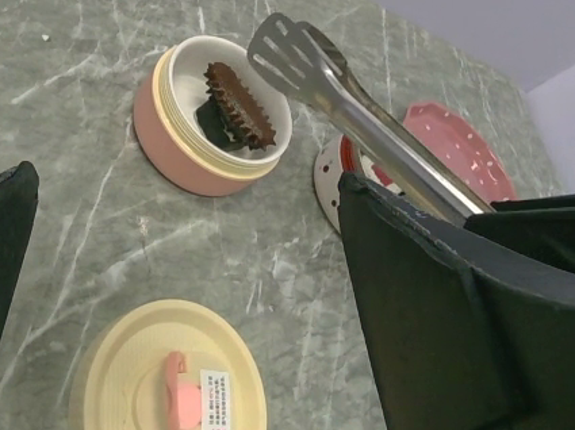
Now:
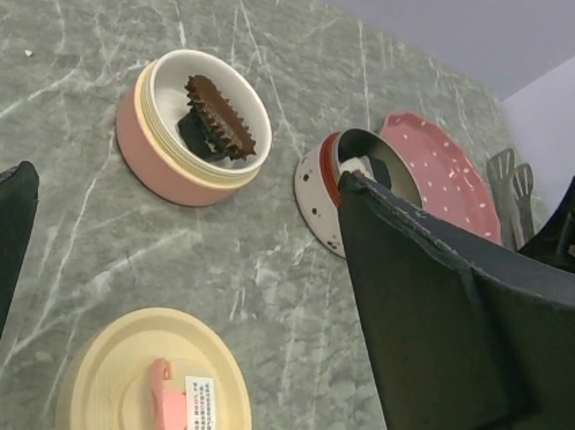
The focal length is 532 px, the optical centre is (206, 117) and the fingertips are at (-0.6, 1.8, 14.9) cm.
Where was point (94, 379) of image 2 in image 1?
[107, 371]
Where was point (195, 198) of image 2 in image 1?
[213, 188]
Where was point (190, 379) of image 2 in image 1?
[205, 372]
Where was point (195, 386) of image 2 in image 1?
[210, 379]
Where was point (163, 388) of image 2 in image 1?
[177, 382]
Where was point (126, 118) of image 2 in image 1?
[143, 105]
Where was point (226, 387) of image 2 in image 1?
[242, 381]
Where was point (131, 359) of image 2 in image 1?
[146, 351]
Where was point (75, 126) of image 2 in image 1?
[91, 113]
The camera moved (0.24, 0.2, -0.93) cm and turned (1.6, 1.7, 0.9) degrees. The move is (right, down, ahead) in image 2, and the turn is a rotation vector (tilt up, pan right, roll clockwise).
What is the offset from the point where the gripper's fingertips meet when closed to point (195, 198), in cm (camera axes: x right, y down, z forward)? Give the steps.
In image 1: (213, 188)
Lens distortion: small
Corrected for the turn = (213, 188) rotated by (-1.6, -1.7, -0.9) degrees = (198, 203)
Disparity in y = 203 − 198 = 5 px, too small to triangulate
Depth ≈ 38.6 cm
Right of the camera = (x − centre x) × depth ÷ focal length = (195 − 206) × 38.6 ÷ 532 = -0.8 cm
Down from the camera = (y − centre y) × depth ÷ focal length = (198 − 117) × 38.6 ÷ 532 = 5.9 cm
Offset = (right, down, depth) − fingertips = (-0.8, 5.9, 38.6) − (-0.6, 1.8, 14.9) = (-0.2, 4.1, 23.7) cm
Would the fingertips close on that exact spot? no
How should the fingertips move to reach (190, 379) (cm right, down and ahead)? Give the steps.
In image 1: (205, 372)
Lens distortion: small
Corrected for the turn = (205, 372) rotated by (-1.6, -1.7, -0.9) degrees = (193, 391)
Disparity in y = 391 − 379 = 12 px
Pixels from centre = 391 − 117 = 274 px
Depth = (focal length × move down − pixels from centre × move ahead) ÷ disparity = (532 × 0.2 − 274 × (-0.93)) ÷ 12 = (106.4 − (-254.82)) ÷ 12 = 361.22 ÷ 12 = 30.1 cm
Right of the camera ≈ -0.9 cm
Down from the camera ≈ 15.0 cm
Offset = (right, down, depth) − fingertips = (-0.9, 15.0, 30.1) − (-0.6, 1.8, 14.9) = (-0.3, 13.2, 15.2) cm
Would the fingertips close on that exact spot? no
